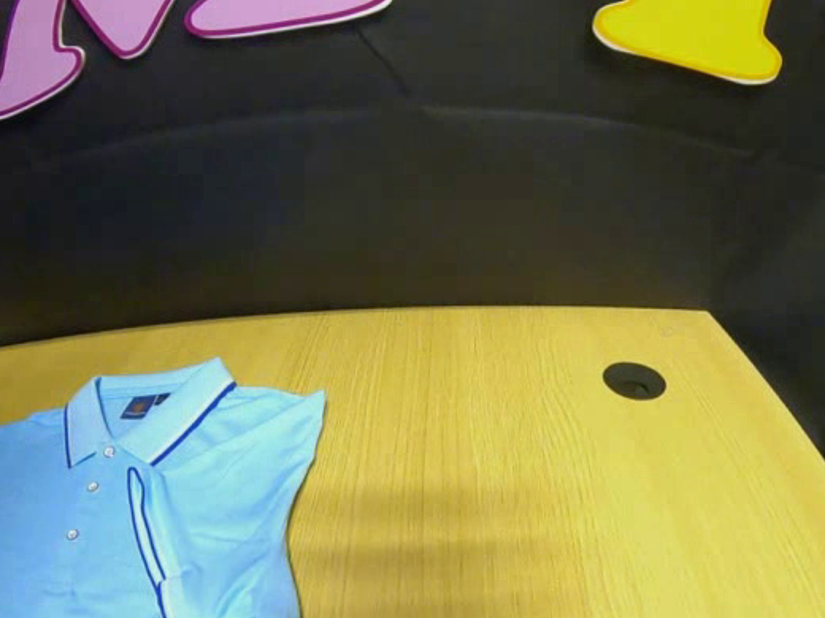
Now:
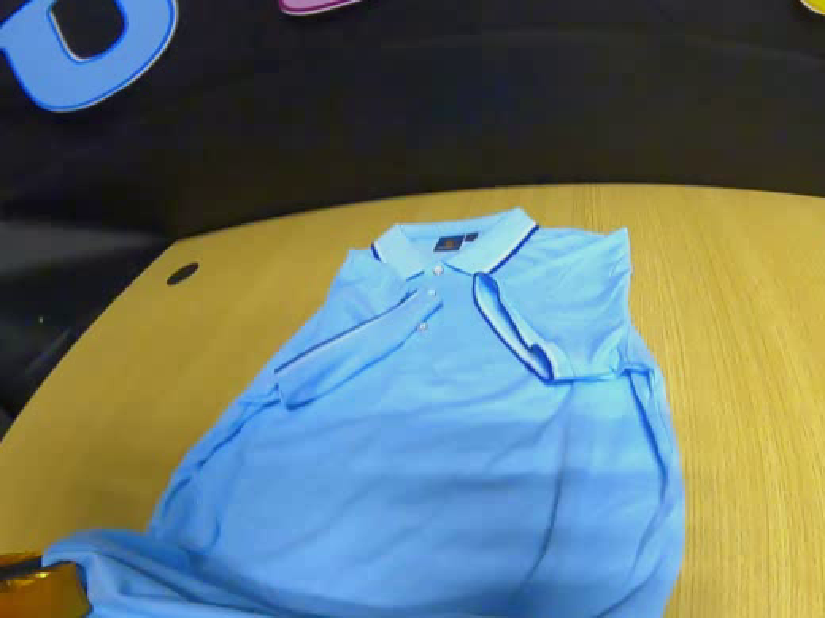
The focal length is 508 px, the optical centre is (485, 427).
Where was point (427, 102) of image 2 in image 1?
[130, 219]
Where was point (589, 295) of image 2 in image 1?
[249, 500]
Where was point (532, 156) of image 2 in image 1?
[248, 278]
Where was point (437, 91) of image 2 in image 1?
[137, 206]
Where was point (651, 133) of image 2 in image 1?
[383, 245]
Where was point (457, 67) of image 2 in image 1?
[155, 176]
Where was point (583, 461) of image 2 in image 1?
out of view
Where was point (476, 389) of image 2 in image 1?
out of view
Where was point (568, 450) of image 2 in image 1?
out of view
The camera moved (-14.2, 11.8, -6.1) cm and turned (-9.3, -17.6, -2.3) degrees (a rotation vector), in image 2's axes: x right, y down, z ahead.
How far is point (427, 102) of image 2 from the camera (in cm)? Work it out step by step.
Match in image 1: (130, 219)
Lens distortion: too large to triangulate
Depth by eye ≈ 45.7 cm
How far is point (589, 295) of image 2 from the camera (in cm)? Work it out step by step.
Match in image 1: (249, 500)
Lens distortion: too large to triangulate
Depth by eye ≈ 40.5 cm
